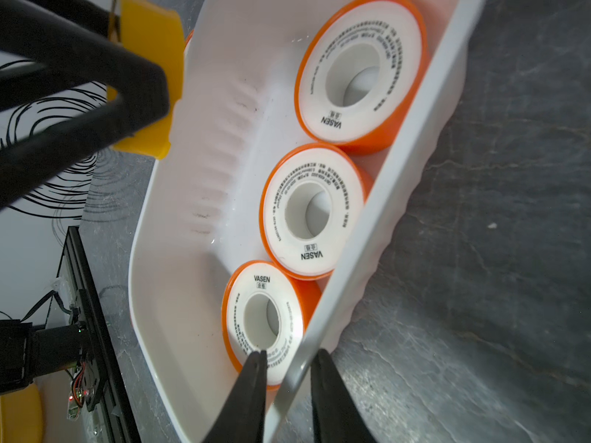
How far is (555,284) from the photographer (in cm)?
10.0

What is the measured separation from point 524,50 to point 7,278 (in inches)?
35.71

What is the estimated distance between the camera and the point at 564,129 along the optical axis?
103 millimetres

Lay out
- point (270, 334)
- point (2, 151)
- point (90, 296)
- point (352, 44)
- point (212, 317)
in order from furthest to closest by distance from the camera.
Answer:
1. point (90, 296)
2. point (212, 317)
3. point (270, 334)
4. point (352, 44)
5. point (2, 151)

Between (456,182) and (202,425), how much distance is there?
0.180 metres

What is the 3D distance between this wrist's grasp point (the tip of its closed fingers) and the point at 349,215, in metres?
0.067

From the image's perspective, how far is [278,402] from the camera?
91 millimetres

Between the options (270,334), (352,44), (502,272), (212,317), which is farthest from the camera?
(212,317)

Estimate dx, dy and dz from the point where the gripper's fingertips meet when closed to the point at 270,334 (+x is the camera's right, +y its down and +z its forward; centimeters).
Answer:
(-1.4, 1.7, 6.2)

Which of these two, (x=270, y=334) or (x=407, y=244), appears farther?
(x=270, y=334)

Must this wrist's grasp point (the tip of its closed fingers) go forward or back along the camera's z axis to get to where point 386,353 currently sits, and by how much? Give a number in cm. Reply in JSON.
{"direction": "forward", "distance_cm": 3.9}

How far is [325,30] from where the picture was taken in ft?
0.462

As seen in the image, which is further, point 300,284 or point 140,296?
point 140,296

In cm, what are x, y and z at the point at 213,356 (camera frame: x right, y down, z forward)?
(-5.7, 8.7, 17.1)

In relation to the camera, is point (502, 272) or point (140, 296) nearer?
point (502, 272)

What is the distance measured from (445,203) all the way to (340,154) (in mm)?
56

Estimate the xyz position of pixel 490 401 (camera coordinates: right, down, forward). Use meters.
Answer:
(0.082, 0.071, 0.108)

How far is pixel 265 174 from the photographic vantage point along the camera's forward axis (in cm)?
19.3

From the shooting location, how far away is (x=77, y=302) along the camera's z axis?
45.2 centimetres

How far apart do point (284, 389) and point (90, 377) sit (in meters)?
0.451

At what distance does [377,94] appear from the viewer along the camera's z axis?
122mm

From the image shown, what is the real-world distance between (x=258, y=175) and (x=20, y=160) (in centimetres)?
14.1

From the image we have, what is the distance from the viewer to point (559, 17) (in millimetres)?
106

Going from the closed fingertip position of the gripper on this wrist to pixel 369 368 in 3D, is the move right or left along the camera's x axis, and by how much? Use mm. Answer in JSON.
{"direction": "right", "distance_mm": 43}

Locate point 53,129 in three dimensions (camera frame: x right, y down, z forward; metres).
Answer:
(-0.070, -0.025, 0.069)

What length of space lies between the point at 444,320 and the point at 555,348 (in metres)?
0.036

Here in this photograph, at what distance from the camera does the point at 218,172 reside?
19.9cm
